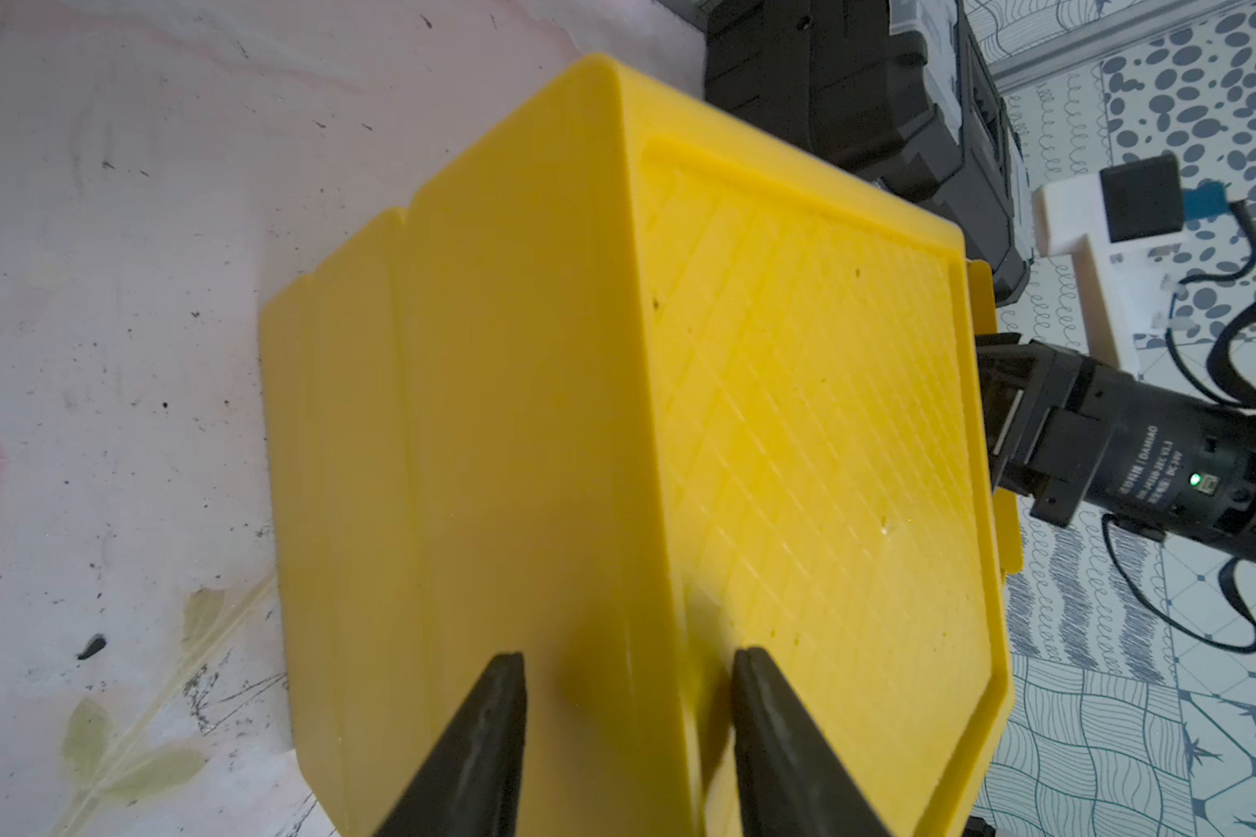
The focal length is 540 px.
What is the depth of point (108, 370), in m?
0.199
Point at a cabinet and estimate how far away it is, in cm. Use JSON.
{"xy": [808, 425], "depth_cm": 12.2}
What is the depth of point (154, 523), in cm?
20.4
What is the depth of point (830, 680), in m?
0.120
